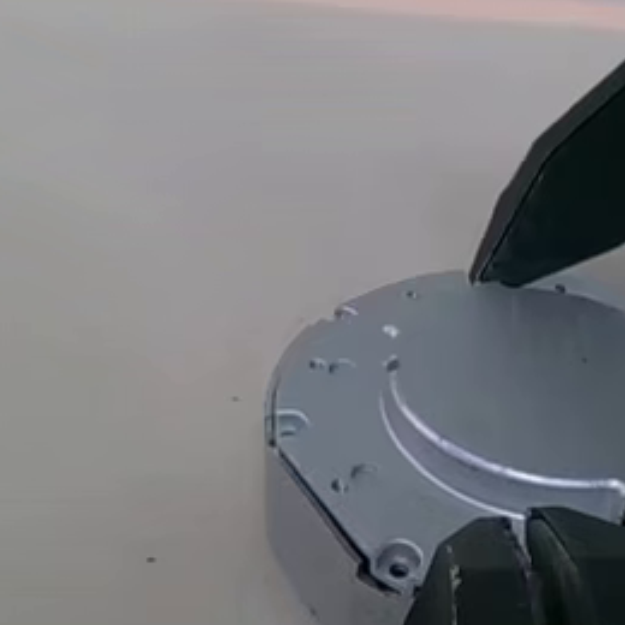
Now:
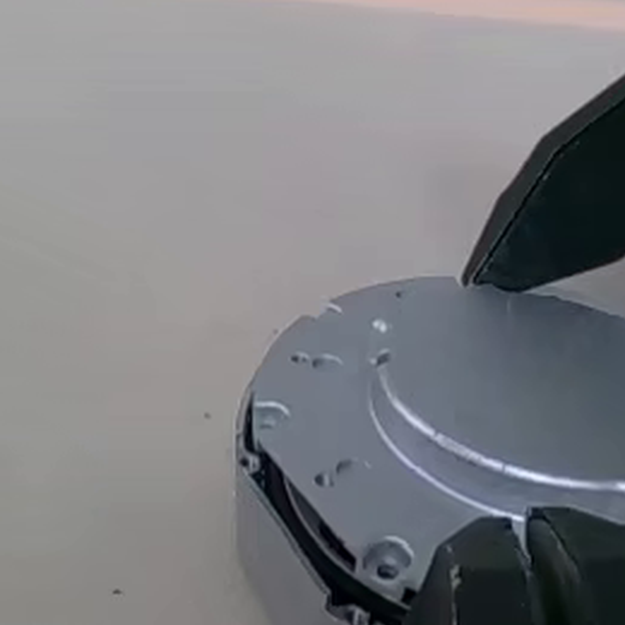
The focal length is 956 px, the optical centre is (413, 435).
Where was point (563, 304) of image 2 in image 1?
[566, 296]
